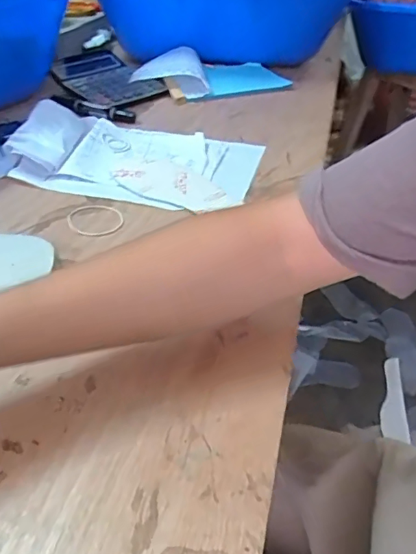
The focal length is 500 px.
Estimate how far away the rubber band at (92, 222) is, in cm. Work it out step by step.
Endpoints: (66, 220), (124, 220)
True span ≈ 5.8 cm
Apparent span = 124 - 66 = 58 px
Depth = focal length * true span / apparent span = 500 * 5.8 / 58 = 50.0 cm
